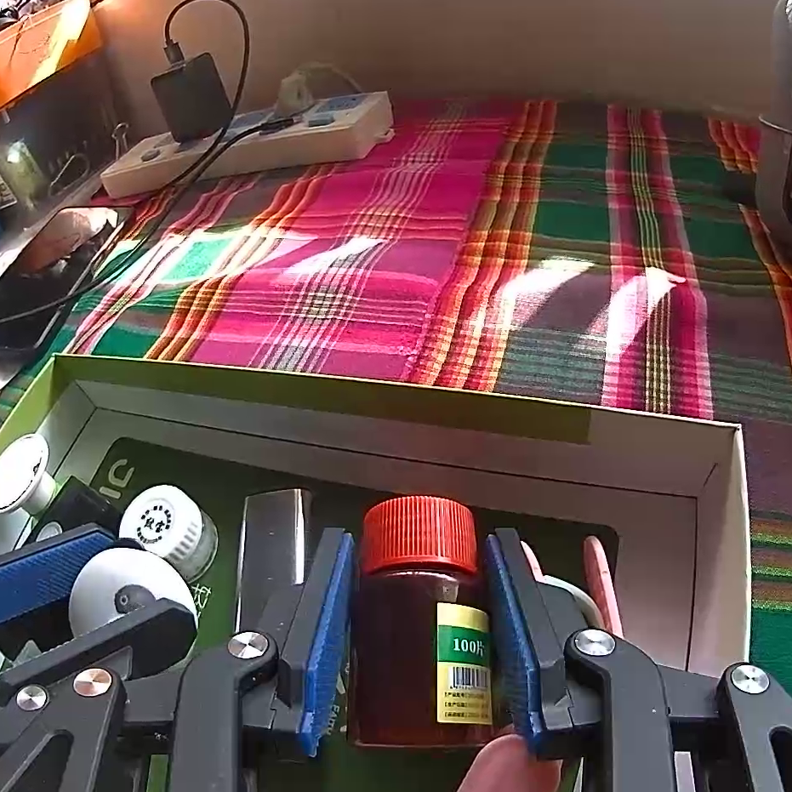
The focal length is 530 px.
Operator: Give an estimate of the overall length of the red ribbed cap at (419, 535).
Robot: Approximately 2.5 centimetres
